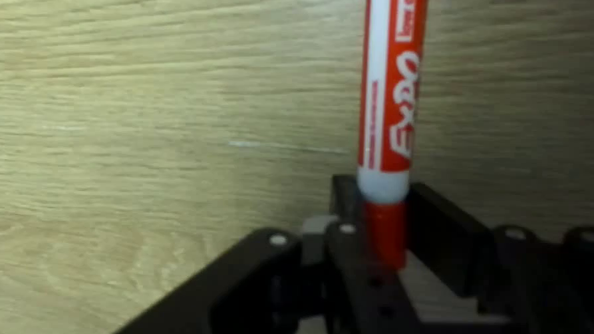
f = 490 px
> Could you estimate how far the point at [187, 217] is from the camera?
189 millimeters
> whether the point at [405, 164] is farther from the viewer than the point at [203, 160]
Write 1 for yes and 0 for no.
0
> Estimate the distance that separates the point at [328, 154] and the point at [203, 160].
47 millimeters
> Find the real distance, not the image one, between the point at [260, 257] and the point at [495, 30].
103 millimeters
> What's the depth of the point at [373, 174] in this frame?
148 millimeters
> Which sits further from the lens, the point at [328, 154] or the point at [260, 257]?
The point at [328, 154]
